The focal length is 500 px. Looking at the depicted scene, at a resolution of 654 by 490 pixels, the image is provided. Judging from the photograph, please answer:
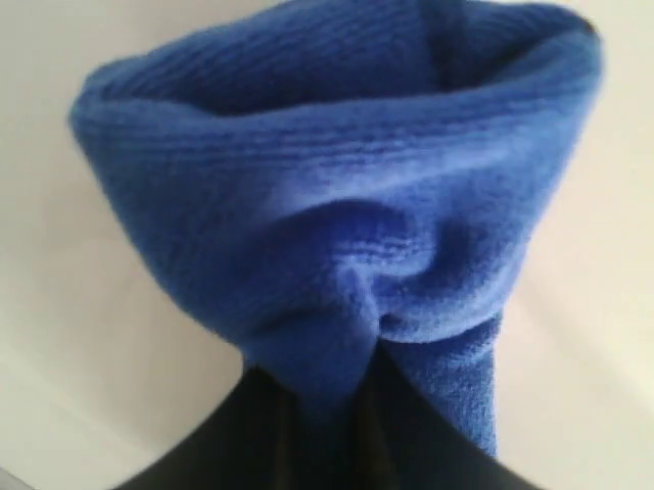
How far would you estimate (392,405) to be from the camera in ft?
0.23

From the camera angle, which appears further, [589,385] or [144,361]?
[589,385]

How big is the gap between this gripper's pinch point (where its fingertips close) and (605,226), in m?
0.07

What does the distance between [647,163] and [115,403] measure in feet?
0.46

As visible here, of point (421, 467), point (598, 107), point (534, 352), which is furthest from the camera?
point (534, 352)

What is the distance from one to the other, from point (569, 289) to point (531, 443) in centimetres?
5.4

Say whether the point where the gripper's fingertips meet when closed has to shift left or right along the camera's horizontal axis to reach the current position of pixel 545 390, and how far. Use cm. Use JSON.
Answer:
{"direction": "right", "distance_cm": 6.2}

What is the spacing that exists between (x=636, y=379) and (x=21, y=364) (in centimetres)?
16.3

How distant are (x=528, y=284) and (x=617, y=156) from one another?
36mm

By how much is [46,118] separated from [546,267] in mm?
115

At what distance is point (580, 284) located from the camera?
129 millimetres

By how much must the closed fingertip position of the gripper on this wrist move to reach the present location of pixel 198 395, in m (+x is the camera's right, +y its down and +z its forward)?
(-0.032, 0.011, 0.008)

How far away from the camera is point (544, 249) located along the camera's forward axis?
0.405 feet

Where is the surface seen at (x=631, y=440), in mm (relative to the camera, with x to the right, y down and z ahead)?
(95, 67, 157)

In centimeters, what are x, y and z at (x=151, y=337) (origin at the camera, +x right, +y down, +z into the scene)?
(-4.1, 2.6, 11.9)

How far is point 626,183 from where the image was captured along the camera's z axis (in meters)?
0.12

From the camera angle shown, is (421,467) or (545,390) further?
(545,390)

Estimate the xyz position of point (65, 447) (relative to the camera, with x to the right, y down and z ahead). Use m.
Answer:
(-0.066, 0.057, 0.130)

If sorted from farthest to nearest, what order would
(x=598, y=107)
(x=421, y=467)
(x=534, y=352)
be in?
(x=534, y=352)
(x=598, y=107)
(x=421, y=467)

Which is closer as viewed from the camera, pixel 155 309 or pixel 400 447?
pixel 400 447

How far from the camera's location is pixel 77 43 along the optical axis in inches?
3.54

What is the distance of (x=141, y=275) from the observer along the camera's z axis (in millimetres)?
112

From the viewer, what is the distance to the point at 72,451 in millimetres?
130

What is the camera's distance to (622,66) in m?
0.11

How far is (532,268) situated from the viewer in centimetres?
12.5

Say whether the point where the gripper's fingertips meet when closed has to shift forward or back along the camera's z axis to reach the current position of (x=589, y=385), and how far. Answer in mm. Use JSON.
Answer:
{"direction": "forward", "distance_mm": 25}

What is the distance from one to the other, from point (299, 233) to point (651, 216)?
0.09m
